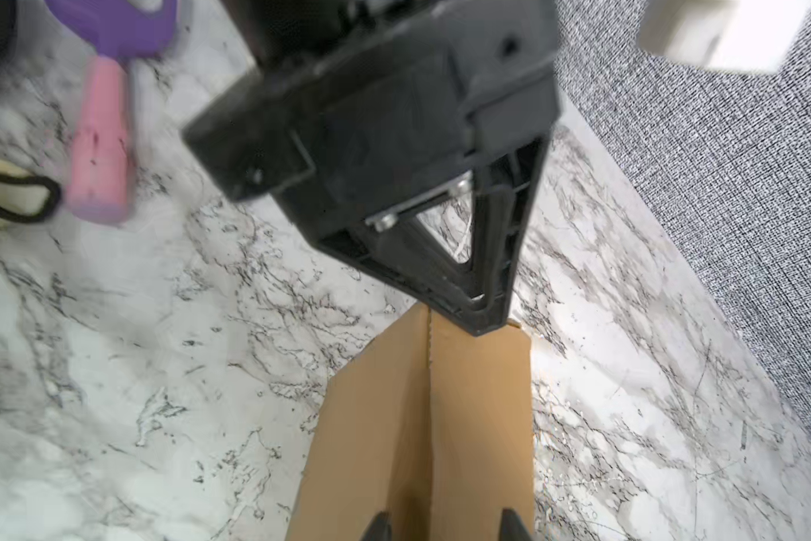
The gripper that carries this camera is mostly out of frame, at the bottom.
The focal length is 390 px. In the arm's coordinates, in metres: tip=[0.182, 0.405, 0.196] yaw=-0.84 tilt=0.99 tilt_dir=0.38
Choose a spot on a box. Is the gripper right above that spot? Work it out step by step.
Box: pixel (422, 450)
Going straight down, the gripper lands at: (411, 527)
Gap right in the picture ~ 0.004 m
Gap up in the picture ~ 0.021 m
Picture right, in the arm's axes = (cos(yaw), sin(yaw)) = (cos(-0.84), sin(-0.84)) = (0.667, -0.745)
Picture up, in the arm's axes = (-sin(yaw), cos(yaw)) = (0.745, 0.667)
Move = gap right * picture right + gap up * picture up = 0.004 * (0.667, -0.745) + 0.021 * (0.745, 0.667) = (0.018, 0.011) m
New position = tip + move = (0.182, 0.405) + (0.018, 0.011) = (0.200, 0.416) m
Length of the move = sqrt(0.018**2 + 0.011**2) = 0.021 m
Lined up (within 0.02 m)? 0.021 >= 0.02, so no
